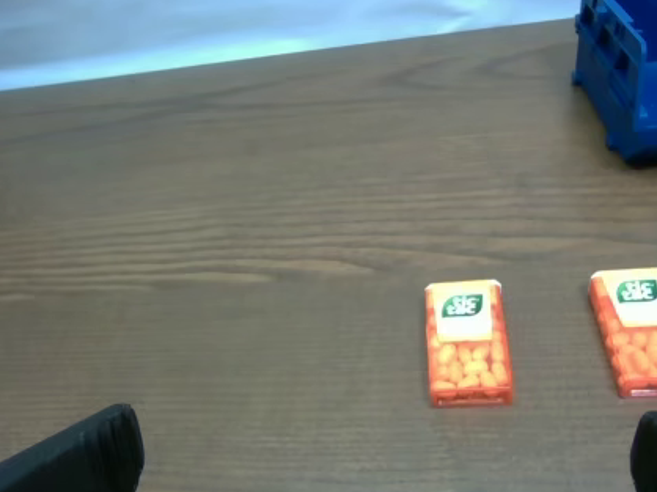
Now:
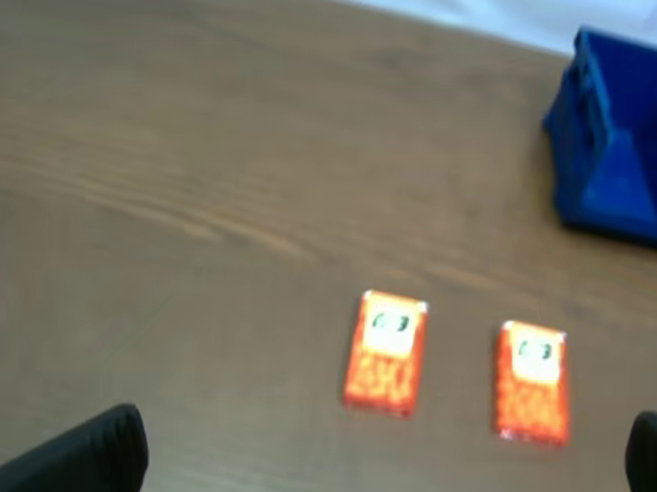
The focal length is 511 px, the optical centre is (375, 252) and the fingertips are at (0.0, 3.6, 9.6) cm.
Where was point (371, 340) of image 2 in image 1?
[445, 330]
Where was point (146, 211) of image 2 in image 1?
[196, 274]
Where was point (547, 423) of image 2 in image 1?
out of view
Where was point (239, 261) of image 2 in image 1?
[294, 294]
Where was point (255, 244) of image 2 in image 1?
[306, 274]
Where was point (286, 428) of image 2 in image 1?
[377, 445]
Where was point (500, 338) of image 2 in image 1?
[594, 291]
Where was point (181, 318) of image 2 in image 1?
[246, 363]
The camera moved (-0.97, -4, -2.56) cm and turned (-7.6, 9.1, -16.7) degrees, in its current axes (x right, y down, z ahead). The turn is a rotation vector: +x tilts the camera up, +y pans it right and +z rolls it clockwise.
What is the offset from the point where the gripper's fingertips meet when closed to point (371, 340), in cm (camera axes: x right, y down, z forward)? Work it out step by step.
In image 1: (445, 330)
Lens distortion: small
Corrected for the turn = (445, 330) rotated by (7.6, -9.1, 16.7) degrees = (349, 267)
Shift in y = 267 - 340 = -73 px
Pixels from centre = 267 - 252 = 15 px
Depth = (focal length · move down - pixels from centre · move ahead) / shift = (511 · (-4) - 15 · (-2.56)) / (-73) = (-2044 - (-38.4)) / (-73) = -2005.6 / (-73) = 27.5 cm
Right of the camera = (x - centre x) · depth / focal length = (371 - 375) · 27.5 / 511 = -0.2 cm
Down from the camera = (y - centre y) · depth / focal length = (340 - 252) · 27.5 / 511 = 4.7 cm
From the fingertips = (right, down, depth) - fingertips = (-0.2, 4.7, 27.5) - (0.0, 3.6, 9.6) = (-0.2, 1.1, 17.9) cm
Would closing now pinch that exact spot? no
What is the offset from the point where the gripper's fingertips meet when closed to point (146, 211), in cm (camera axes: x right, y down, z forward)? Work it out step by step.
In image 1: (196, 274)
Lens distortion: small
Corrected for the turn = (196, 274) rotated by (7.6, -9.1, 16.7) degrees = (109, 137)
Shift in y = 137 - 211 = -74 px
Pixels from centre = 137 - 252 = -115 px
Depth = (focal length · move down - pixels from centre · move ahead) / shift = (511 · (-4) - (-115) · (-2.56)) / (-74) = (-2044 - 294.4) / (-74) = -2338.4 / (-74) = 31.6 cm
Right of the camera = (x - centre x) · depth / focal length = (146 - 375) · 31.6 / 511 = -14.2 cm
Down from the camera = (y - centre y) · depth / focal length = (211 - 252) · 31.6 / 511 = -2.5 cm
From the fingertips = (right, down, depth) - fingertips = (-14.2, -2.5, 31.6) - (0.0, 3.6, 9.6) = (-14.2, -6.1, 22.0) cm
Would closing now pinch that exact spot? no
